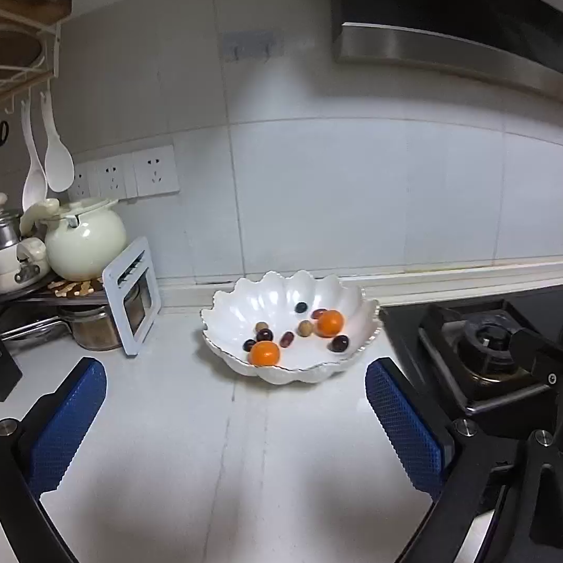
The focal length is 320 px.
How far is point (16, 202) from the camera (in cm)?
55.1
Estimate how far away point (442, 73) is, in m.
0.439
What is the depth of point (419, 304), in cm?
57.0
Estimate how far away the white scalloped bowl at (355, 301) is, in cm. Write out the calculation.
Actual size ≈ 27.3 cm
Opposite edges: (202, 332), (379, 321)
Apparent size = √((379 − 202)² + (332 − 321)²) = 177 px
Depth = focal length × actual size / apparent size = 320 × 27.3 / 177 = 49.4 cm
